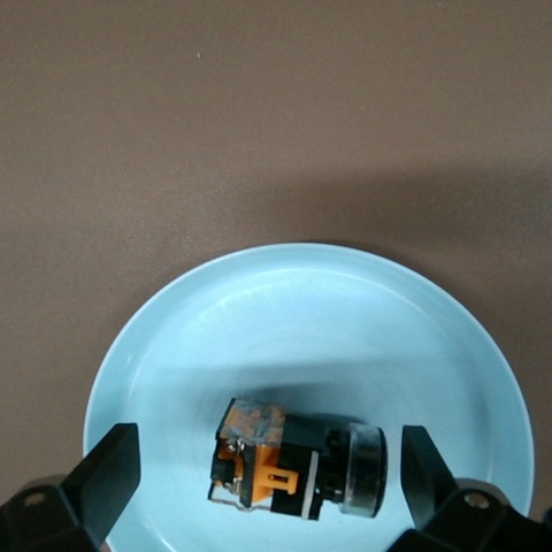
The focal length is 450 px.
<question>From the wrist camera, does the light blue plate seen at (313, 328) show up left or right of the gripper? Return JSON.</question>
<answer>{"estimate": "right"}</answer>
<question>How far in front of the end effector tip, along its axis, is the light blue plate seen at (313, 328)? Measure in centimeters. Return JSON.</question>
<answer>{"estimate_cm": 2.9}</answer>
